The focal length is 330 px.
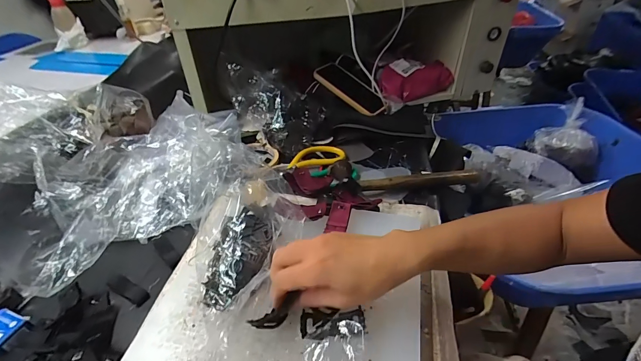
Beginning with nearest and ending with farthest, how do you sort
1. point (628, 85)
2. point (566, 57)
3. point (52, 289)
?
point (52, 289) → point (628, 85) → point (566, 57)

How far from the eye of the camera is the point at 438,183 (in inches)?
21.05

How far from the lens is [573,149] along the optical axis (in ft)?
2.725

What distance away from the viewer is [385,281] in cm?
28.7

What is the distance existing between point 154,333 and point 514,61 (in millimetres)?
1462

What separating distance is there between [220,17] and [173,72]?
0.317 metres

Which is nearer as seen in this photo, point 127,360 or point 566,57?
point 127,360

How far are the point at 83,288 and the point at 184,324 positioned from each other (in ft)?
0.594

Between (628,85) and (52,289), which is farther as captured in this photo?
(628,85)

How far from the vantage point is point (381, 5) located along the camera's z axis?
1.935 ft

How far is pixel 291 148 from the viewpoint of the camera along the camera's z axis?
61.5cm

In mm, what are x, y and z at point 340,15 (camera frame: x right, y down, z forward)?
(34, -285, 578)

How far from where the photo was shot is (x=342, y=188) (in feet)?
1.562

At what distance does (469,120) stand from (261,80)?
0.615m

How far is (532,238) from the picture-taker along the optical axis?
335 millimetres

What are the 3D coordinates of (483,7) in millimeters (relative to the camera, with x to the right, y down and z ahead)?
(323, -344, 665)

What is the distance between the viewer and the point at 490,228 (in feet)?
1.091

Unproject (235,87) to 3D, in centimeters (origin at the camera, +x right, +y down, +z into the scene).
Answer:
(-16.6, -18.1, 65.2)

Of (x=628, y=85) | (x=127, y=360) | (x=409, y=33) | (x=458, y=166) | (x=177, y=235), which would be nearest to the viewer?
(x=127, y=360)

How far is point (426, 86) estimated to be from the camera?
753 millimetres

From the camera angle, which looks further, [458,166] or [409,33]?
[409,33]

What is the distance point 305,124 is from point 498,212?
1.228 ft

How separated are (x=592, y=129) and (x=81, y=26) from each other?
4.549 feet
